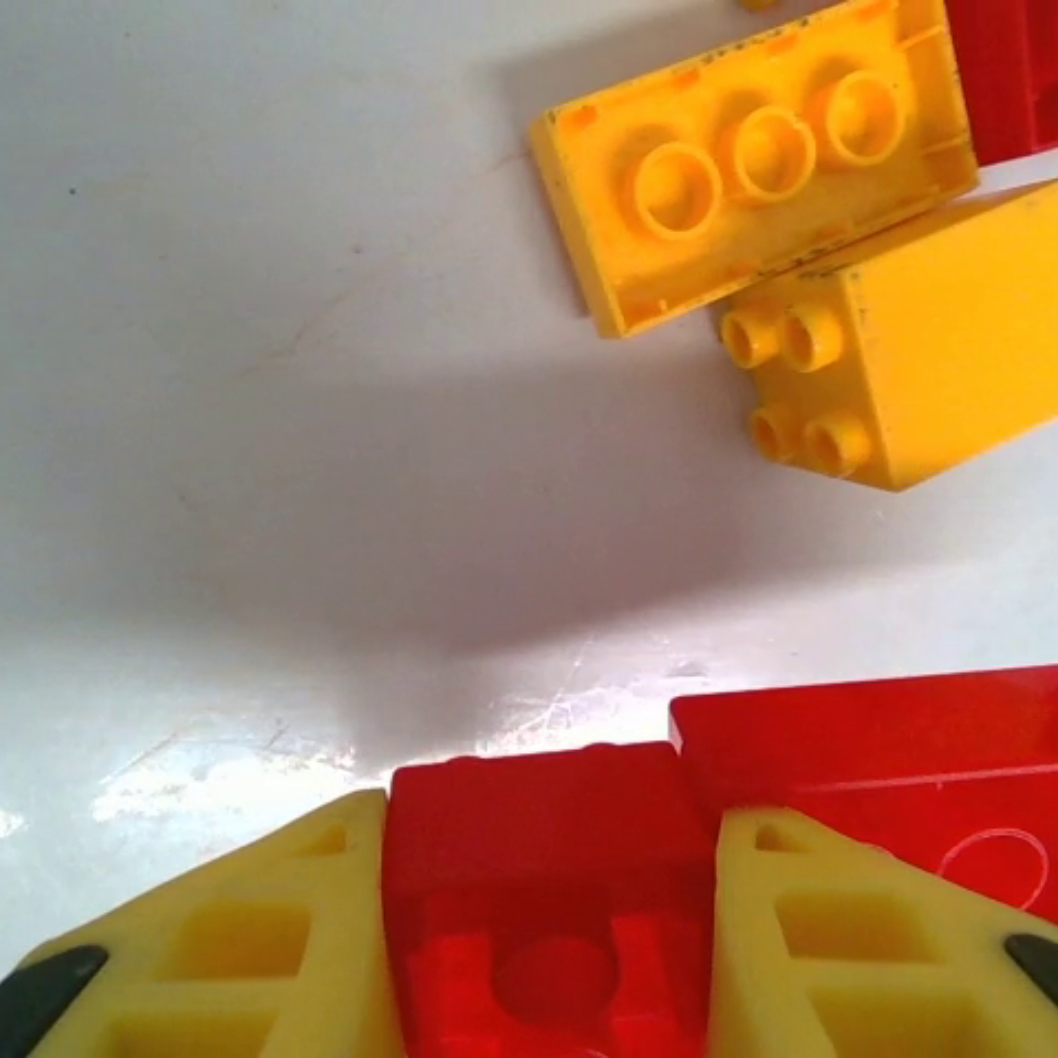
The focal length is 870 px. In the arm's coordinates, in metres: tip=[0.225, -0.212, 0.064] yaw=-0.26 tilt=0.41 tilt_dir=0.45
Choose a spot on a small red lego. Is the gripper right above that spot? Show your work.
Small red lego: pixel (549, 871)
Going straight down, the gripper lands at: (553, 850)
Offset right in the image ≈ -0.005 m
Offset up in the image ≈ 0.008 m, ignoring height (the point only appears below the landing spot because of the viewpoint)
Image right, in the arm's axes = (cos(yaw), sin(yaw)) = (cos(-0.26), sin(-0.26)) = (0.966, -0.257)
Image up, in the arm's axes = (-sin(yaw), cos(yaw)) = (0.257, 0.966)
Move = offset right × image right + offset up × image up = -0.005 × (0.966, -0.257) + 0.008 × (0.257, 0.966) = (-0.003, 0.009) m
Goal = tip + move = (0.225, -0.212) + (-0.003, 0.009) = (0.222, -0.203) m
Distance to move = √((-0.003)² + 0.009²) = 0.009 m
Lined up (within 0.02 m)? 0.009 < 0.02, so yes
